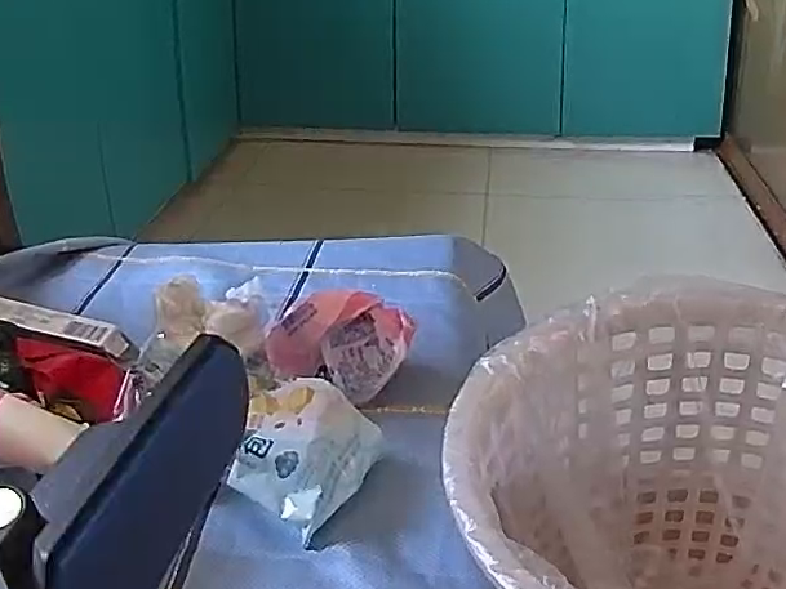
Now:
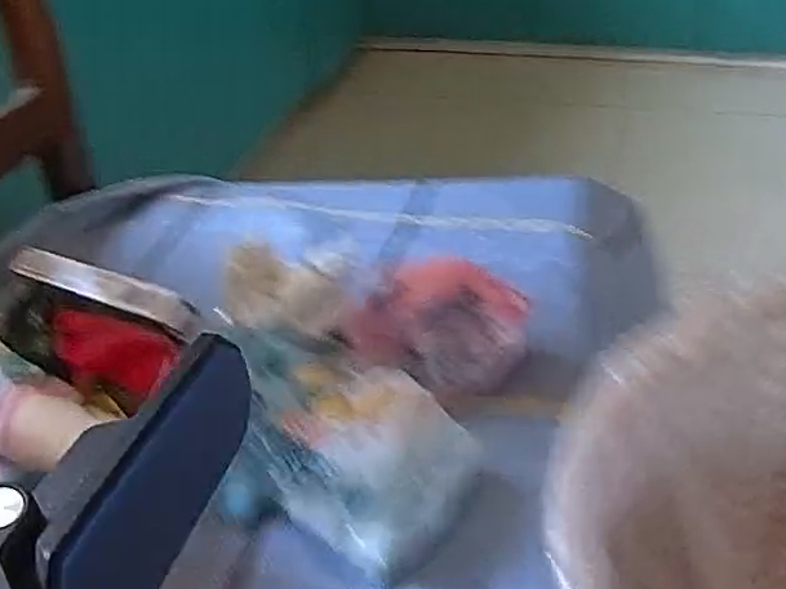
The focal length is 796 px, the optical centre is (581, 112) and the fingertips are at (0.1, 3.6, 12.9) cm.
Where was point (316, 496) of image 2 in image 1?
[257, 474]
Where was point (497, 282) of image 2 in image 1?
[392, 310]
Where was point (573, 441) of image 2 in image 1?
[465, 418]
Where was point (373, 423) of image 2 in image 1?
[298, 416]
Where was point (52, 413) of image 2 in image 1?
[30, 415]
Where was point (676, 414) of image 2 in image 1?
[546, 411]
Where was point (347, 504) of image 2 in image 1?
[283, 478]
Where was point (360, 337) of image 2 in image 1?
[276, 355]
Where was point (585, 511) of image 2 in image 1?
[476, 468]
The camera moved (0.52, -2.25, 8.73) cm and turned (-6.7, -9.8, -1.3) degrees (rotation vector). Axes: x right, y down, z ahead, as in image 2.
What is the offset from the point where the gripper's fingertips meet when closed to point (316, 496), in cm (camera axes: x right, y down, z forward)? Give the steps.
Match in image 1: (257, 474)
Lens distortion: large, but it has little effect on this depth
With the camera's turn undone = (257, 474) rotated by (6.7, 9.8, 1.3) degrees = (411, 346)
Shift in y = 346 - 496 = -150 px
Pixels from centre = 346 - 112 = 234 px
Depth = (focal length * move down - pixels from centre * move ahead) / shift = (796 * (-2.25) - 234 * 8.73) / (-150) = (-1791 - 2042.82) / (-150) = -3833.82 / (-150) = 25.6 cm
Right of the camera ~ -9.7 cm
Down from the camera ~ 14.2 cm
Offset = (right, down, depth) - fingertips = (-9.7, 14.2, 25.6) - (0.1, 3.6, 12.9) = (-9.8, 10.6, 12.7) cm
Would closing now pinch that exact spot? no
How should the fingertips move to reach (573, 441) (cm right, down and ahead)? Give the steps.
Match in image 1: (465, 418)
Lens distortion: large, but it has little effect on this depth
With the camera's turn undone = (465, 418) rotated by (6.7, 9.8, 1.3) degrees = (598, 312)
Shift in y = 312 - 441 = -129 px
Pixels from centre = 312 - 112 = 200 px
Depth = (focal length * move down - pixels from centre * move ahead) / shift = (796 * (-2.25) - 200 * 8.73) / (-129) = (-1791 - 1746) / (-129) = -3537 / (-129) = 27.4 cm
Right of the camera ~ -0.3 cm
Down from the camera ~ 12.1 cm
Offset = (right, down, depth) - fingertips = (-0.3, 12.1, 27.4) - (0.1, 3.6, 12.9) = (-0.4, 8.5, 14.5) cm
Would closing now pinch that exact spot? no
